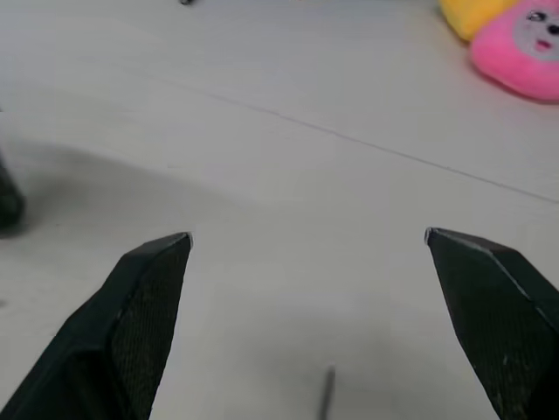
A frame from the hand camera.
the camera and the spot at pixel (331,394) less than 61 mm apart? no
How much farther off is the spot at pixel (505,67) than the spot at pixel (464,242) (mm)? It's 261 mm deeper.
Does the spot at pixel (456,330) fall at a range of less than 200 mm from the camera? yes
